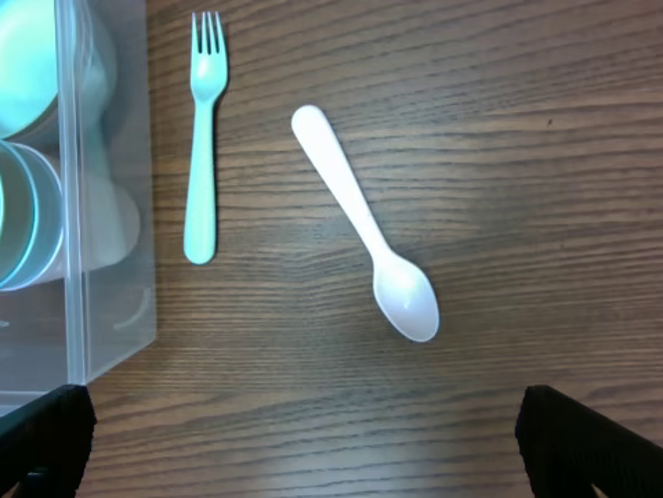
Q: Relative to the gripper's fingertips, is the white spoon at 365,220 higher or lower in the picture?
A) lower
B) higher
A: B)
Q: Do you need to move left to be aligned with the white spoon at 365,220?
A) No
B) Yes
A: A)
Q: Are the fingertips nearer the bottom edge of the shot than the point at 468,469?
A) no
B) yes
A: A)
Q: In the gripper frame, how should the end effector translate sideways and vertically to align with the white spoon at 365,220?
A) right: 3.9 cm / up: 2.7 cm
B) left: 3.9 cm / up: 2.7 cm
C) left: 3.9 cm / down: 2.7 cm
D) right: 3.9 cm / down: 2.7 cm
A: D)
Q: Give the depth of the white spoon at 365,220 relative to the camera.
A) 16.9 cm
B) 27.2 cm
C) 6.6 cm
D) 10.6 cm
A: B)
